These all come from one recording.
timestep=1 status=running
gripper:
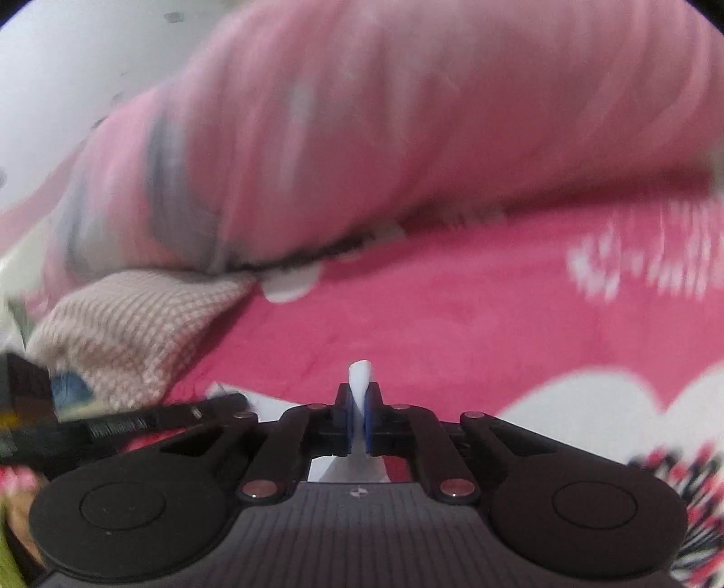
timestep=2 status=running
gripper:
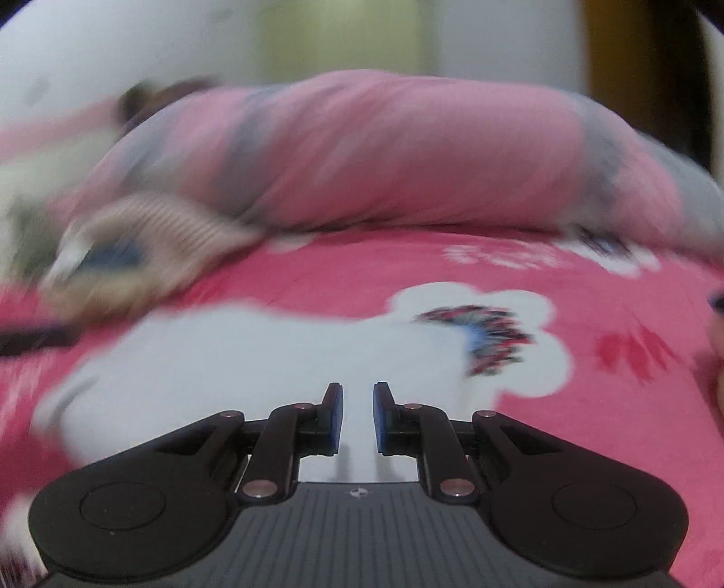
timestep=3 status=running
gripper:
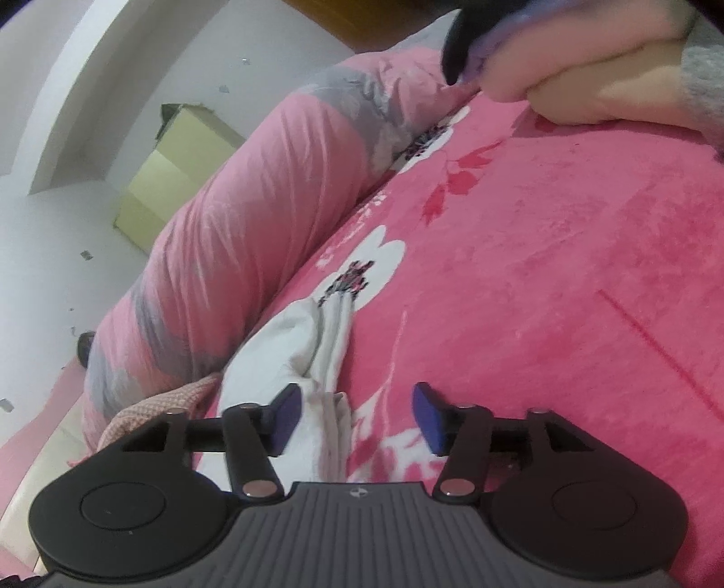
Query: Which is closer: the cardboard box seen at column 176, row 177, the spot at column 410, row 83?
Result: The spot at column 410, row 83
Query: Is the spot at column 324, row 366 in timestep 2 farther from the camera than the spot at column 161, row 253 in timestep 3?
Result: Nope
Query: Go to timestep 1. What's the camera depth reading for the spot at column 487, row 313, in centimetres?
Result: ~21.3 centimetres
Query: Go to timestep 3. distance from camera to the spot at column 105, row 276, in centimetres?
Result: ~171.0 centimetres
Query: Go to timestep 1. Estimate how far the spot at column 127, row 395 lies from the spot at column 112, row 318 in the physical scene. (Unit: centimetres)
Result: ~8.6 centimetres
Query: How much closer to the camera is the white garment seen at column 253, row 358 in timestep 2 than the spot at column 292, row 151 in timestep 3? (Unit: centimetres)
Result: 28.4 centimetres
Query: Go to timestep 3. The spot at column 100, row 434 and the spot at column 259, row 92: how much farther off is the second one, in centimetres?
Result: ~133.2 centimetres
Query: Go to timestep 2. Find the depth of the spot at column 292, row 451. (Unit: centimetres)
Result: ~7.1 centimetres
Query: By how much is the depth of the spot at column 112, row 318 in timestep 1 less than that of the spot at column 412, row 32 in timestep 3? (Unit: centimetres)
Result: 128.9 centimetres
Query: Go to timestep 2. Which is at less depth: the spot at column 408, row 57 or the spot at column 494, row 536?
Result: The spot at column 494, row 536
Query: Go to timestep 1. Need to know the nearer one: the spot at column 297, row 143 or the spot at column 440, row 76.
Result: The spot at column 440, row 76
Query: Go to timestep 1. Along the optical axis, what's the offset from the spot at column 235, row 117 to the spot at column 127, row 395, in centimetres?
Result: ~6.0 centimetres
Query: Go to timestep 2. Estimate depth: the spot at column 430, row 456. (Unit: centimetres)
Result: ~6.9 centimetres
